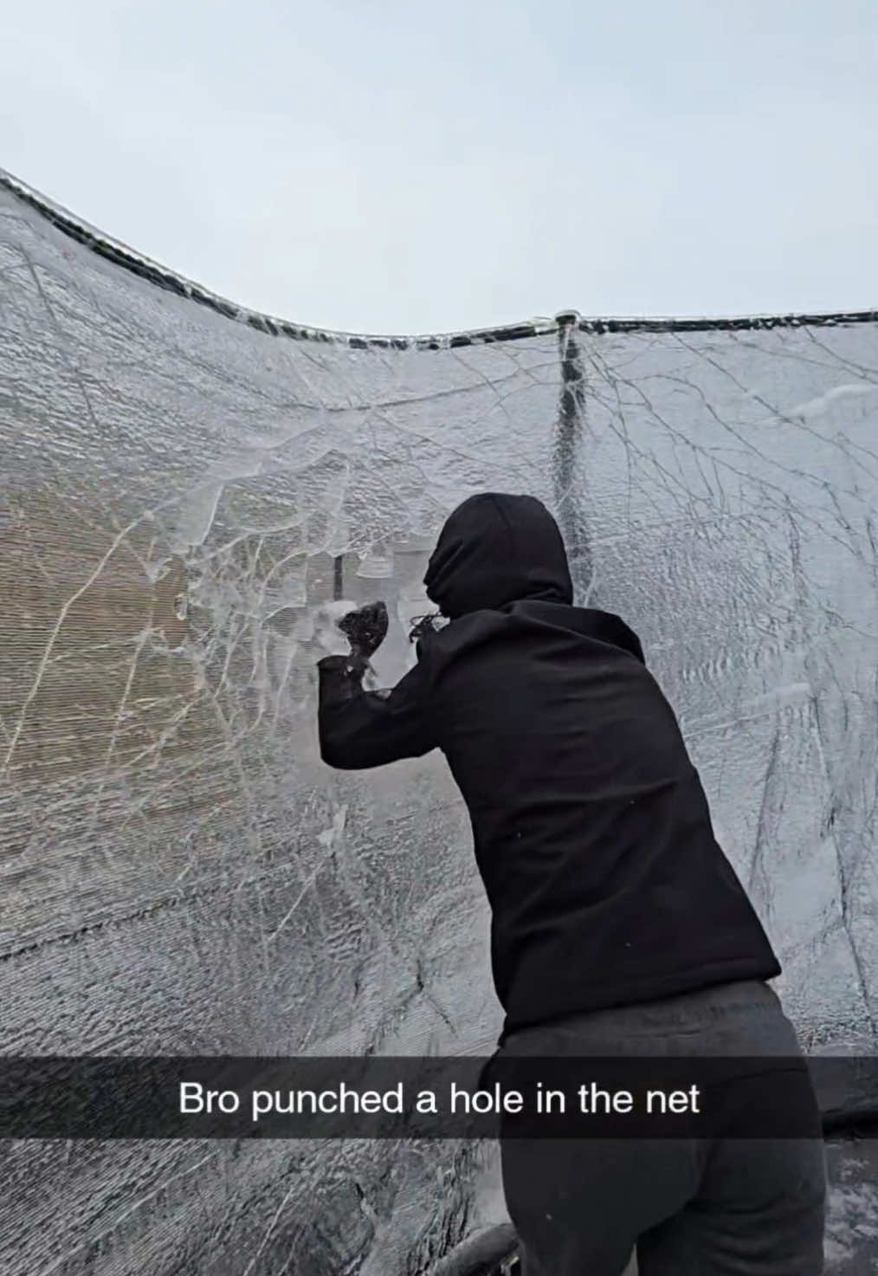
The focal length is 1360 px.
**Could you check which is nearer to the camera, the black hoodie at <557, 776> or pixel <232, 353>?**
the black hoodie at <557, 776>

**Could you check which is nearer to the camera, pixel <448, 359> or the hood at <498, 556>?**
the hood at <498, 556>

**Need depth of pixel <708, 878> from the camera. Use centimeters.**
approx. 215.4 cm

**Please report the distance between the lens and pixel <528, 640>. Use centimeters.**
approx. 231.2 cm

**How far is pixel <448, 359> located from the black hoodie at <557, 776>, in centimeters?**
approx. 124.7 cm

